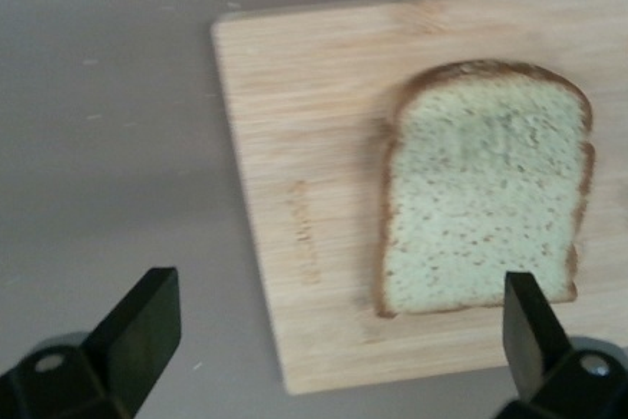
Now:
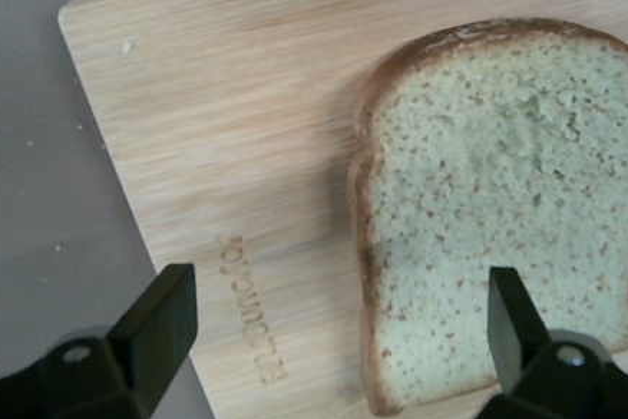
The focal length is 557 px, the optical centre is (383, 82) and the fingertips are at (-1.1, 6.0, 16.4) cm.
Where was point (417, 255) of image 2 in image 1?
[418, 209]
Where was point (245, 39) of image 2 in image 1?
[325, 54]
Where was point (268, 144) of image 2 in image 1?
[331, 122]
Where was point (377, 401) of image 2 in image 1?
[379, 305]
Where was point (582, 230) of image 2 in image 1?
[534, 209]
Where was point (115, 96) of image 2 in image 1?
[240, 80]
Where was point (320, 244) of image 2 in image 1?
[355, 193]
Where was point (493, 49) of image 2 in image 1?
[483, 80]
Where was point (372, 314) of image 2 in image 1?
[383, 245]
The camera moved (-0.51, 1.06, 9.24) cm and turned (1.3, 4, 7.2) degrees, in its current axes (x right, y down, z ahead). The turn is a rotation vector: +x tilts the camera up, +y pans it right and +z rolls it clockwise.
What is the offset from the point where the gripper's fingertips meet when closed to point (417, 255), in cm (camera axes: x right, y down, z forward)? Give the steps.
Match in image 1: (418, 209)
Lens distortion: small
Corrected for the turn = (418, 209) rotated by (-1.3, -4, -7.2) degrees = (396, 219)
Disparity in y = 219 - 255 = -36 px
Pixels from centre = 219 - 82 = 137 px
Depth = (focal length * move down - pixels from centre * move ahead) / disparity = (557 * 1.06 - 137 * 9.24) / (-36) = (590.42 - 1265.88) / (-36) = -675.46 / (-36) = 18.8 cm
Right of the camera = (x - centre x) * depth / focal length = (417 - 383) * 18.8 / 557 = 1.1 cm
Down from the camera = (y - centre y) * depth / focal length = (255 - 82) * 18.8 / 557 = 5.8 cm
From the fingertips = (right, down, depth) - fingertips = (1.1, 5.8, 18.8) - (-1.1, 6.0, 16.4) = (2.2, -0.2, 2.4) cm
Would the fingertips close on that exact spot? no
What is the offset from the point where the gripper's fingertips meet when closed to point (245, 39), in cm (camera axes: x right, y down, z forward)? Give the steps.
Match in image 1: (325, 54)
Lens distortion: small
Corrected for the turn = (325, 54) rotated by (-1.3, -4, -7.2) degrees = (283, 76)
Disparity in x = 283 - 245 = 38 px
Pixels from centre = 283 - 383 = -100 px
Depth = (focal length * move right - pixels from centre * move ahead) / disparity = (557 * (-0.51) - (-100) * 9.24) / 38 = (-284.07 - (-924)) / 38 = 639.93 / 38 = 16.8 cm
Right of the camera = (x - centre x) * depth / focal length = (245 - 383) * 16.8 / 557 = -4.2 cm
Down from the camera = (y - centre y) * depth / focal length = (39 - 82) * 16.8 / 557 = -1.3 cm
From the fingertips = (right, down, depth) - fingertips = (-4.2, -1.3, 16.8) - (-1.1, 6.0, 16.4) = (-3.1, -7.3, 0.4) cm
Would the fingertips close on that exact spot? no
